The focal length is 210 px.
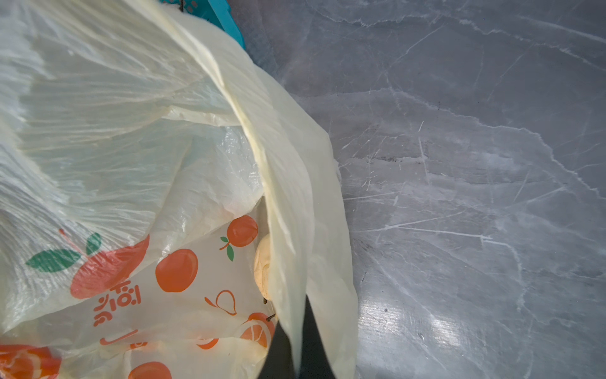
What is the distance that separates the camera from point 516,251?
213 millimetres

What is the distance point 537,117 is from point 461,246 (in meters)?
0.140

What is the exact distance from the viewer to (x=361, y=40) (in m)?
0.274

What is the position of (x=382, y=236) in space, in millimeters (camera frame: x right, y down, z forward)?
(105, 58, 258)

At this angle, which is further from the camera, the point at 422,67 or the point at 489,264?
the point at 422,67

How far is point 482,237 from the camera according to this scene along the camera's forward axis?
0.223 metres

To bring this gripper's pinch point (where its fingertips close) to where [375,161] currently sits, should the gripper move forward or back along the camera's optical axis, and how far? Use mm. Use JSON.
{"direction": "forward", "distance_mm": 169}

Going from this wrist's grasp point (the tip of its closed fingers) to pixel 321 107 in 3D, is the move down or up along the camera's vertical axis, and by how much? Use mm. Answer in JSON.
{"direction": "up", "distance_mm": 150}

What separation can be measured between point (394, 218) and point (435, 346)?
0.136m

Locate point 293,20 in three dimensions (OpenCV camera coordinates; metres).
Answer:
(-0.005, -0.225, 0.310)

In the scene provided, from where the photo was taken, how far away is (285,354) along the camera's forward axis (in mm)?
63

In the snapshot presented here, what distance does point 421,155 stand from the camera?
9.69 inches

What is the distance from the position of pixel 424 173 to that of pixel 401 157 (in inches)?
1.18

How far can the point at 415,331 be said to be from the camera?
243 mm

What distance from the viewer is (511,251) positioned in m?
0.214

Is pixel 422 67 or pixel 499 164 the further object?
pixel 422 67

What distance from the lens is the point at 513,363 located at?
0.211 metres

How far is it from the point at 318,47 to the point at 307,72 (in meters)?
0.034

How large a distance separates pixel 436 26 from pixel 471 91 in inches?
3.20

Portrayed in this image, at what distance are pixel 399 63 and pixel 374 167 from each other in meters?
0.121

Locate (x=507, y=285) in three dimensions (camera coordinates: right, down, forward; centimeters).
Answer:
(21.4, 9.4, 21.5)

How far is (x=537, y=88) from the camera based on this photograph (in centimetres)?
21.1

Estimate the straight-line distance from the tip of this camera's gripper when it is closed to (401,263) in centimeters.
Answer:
20.1

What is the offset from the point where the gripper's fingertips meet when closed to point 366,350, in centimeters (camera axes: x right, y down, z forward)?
(8.6, 13.8, 16.6)

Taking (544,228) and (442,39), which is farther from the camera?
(442,39)
